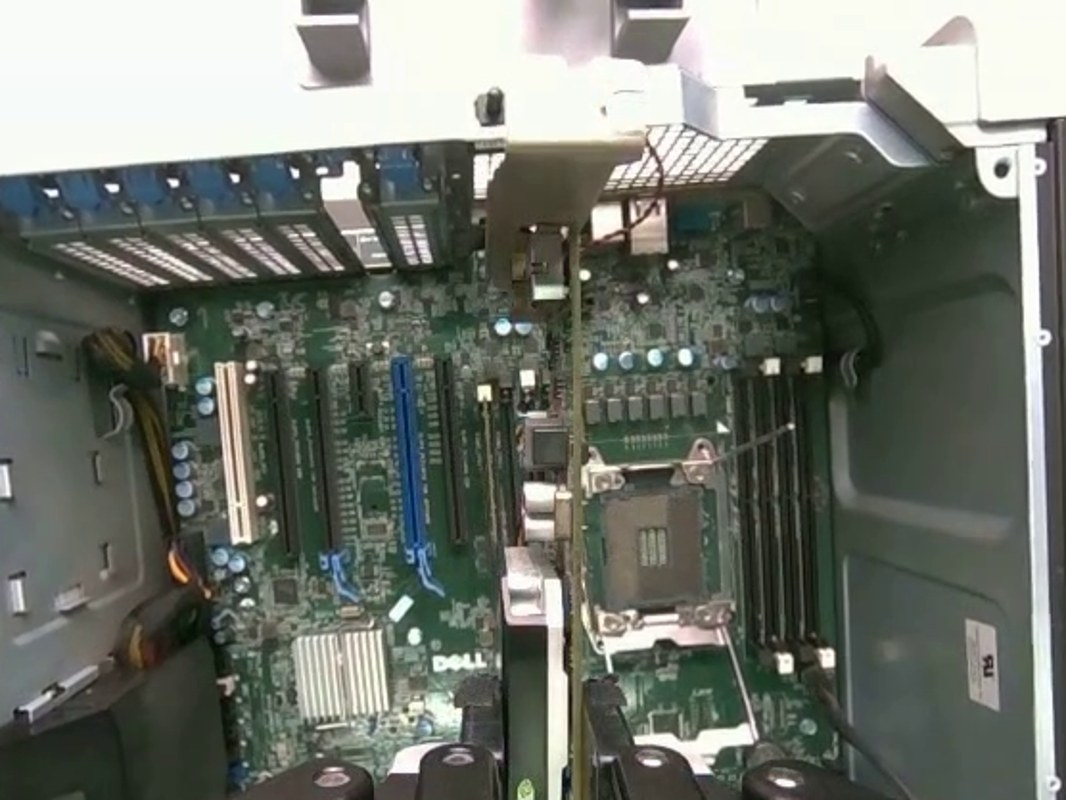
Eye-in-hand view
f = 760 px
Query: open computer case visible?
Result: Yes
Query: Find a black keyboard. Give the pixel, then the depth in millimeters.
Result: I can't spot any black keyboard.
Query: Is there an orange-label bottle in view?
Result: No
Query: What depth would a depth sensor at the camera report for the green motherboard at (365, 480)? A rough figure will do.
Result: 366 mm
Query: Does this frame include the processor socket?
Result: Yes
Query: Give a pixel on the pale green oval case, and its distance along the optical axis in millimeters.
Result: I can't spot any pale green oval case.
